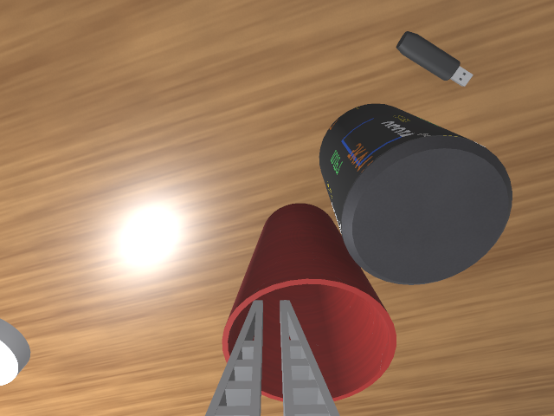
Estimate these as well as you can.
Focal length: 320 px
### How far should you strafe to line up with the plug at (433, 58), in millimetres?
About 103 mm to the right, I think.

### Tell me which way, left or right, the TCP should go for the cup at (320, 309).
Right.

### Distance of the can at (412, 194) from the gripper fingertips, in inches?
2.9 in.

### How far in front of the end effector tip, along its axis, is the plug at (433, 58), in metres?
About 0.123 m.

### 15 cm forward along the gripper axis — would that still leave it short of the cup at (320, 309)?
no

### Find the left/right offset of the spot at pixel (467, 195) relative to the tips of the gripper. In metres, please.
Close to 0.082 m to the right.

